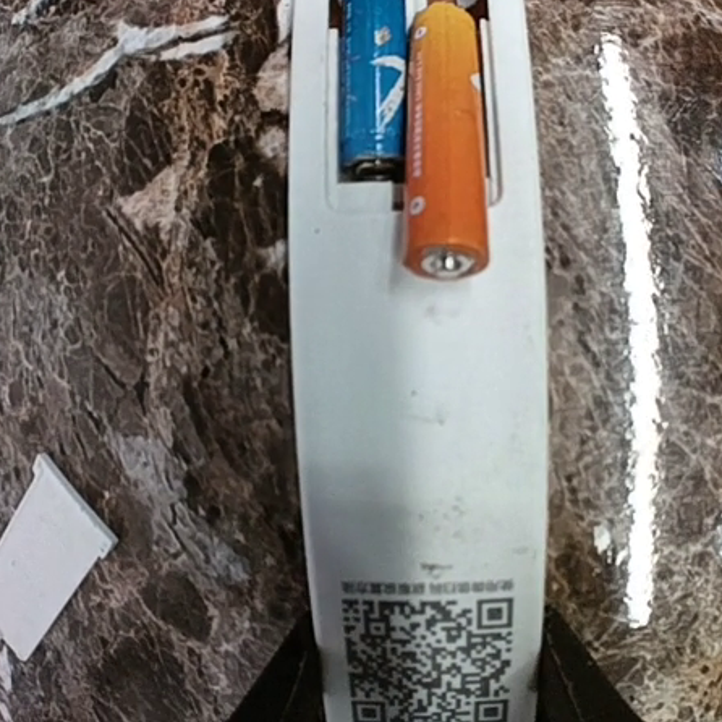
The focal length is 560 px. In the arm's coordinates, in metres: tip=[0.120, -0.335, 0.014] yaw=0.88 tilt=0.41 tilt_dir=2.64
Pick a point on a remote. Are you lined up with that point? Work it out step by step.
Remote: pixel (416, 436)
Going straight down, the gripper lands at: (433, 623)
Offset right in the picture ≈ 0.000 m
Offset up in the picture ≈ 0.043 m
Picture right, in the arm's axes = (cos(yaw), sin(yaw)) = (cos(0.88), sin(0.88)) = (0.637, 0.771)
Picture up, in the arm's axes = (-sin(yaw), cos(yaw)) = (-0.771, 0.637)
Move = offset right × picture right + offset up × picture up = 0.000 × (0.637, 0.771) + 0.043 × (-0.771, 0.637) = (-0.033, 0.027) m
Goal = tip + move = (0.120, -0.335) + (-0.033, 0.027) = (0.087, -0.308) m
Length of the move = √((-0.033)² + 0.027²) = 0.043 m
Lined up (within 0.02 m)? 0.043 ≥ 0.02, so no
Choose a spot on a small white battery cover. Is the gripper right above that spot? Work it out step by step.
Small white battery cover: pixel (41, 554)
Going straight down, the gripper lands at: (433, 623)
Offset right in the picture ≈ -0.093 m
Offset up in the picture ≈ 0.005 m
Picture right, in the arm's axes = (cos(yaw), sin(yaw)) = (cos(0.88), sin(0.88)) = (0.637, 0.771)
Picture up, in the arm's axes = (-sin(yaw), cos(yaw)) = (-0.771, 0.637)
Move = offset right × picture right + offset up × picture up = -0.093 × (0.637, 0.771) + 0.005 × (-0.771, 0.637) = (-0.063, -0.069) m
Goal = tip + move = (0.120, -0.335) + (-0.063, -0.069) = (0.057, -0.404) m
Length of the move = √((-0.063)² + (-0.069)²) = 0.093 m
Lined up (within 0.02 m)? 0.093 ≥ 0.02, so no
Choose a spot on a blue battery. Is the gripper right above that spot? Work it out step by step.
Blue battery: pixel (373, 63)
Going straight down, the gripper lands at: (433, 623)
Offset right in the picture ≈ -0.005 m
Offset up in the picture ≈ 0.094 m
Picture right, in the arm's axes = (cos(yaw), sin(yaw)) = (cos(0.88), sin(0.88)) = (0.637, 0.771)
Picture up, in the arm's axes = (-sin(yaw), cos(yaw)) = (-0.771, 0.637)
Move = offset right × picture right + offset up × picture up = -0.005 × (0.637, 0.771) + 0.094 × (-0.771, 0.637) = (-0.076, 0.056) m
Goal = tip + move = (0.120, -0.335) + (-0.076, 0.056) = (0.044, -0.279) m
Length of the move = √((-0.076)² + 0.056²) = 0.094 m
Lined up (within 0.02 m)? 0.094 ≥ 0.02, so no
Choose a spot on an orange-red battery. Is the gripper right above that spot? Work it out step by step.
Orange-red battery: pixel (444, 136)
Going straight down, the gripper lands at: (433, 623)
Offset right in the picture ≈ 0.005 m
Offset up in the picture ≈ 0.081 m
Picture right, in the arm's axes = (cos(yaw), sin(yaw)) = (cos(0.88), sin(0.88)) = (0.637, 0.771)
Picture up, in the arm's axes = (-sin(yaw), cos(yaw)) = (-0.771, 0.637)
Move = offset right × picture right + offset up × picture up = 0.005 × (0.637, 0.771) + 0.081 × (-0.771, 0.637) = (-0.059, 0.055) m
Goal = tip + move = (0.120, -0.335) + (-0.059, 0.055) = (0.061, -0.280) m
Length of the move = √((-0.059)² + 0.055²) = 0.081 m
Lined up (within 0.02 m)? 0.081 ≥ 0.02, so no
